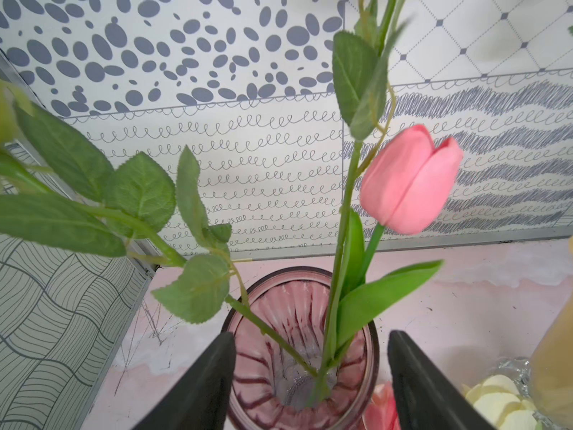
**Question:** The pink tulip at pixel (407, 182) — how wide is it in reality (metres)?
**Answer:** roughly 0.03 metres

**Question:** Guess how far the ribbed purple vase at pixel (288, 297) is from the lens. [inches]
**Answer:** roughly 7 inches

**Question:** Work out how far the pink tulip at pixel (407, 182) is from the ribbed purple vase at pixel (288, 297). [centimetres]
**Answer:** roughly 13 centimetres

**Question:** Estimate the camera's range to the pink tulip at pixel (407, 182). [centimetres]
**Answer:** roughly 9 centimetres

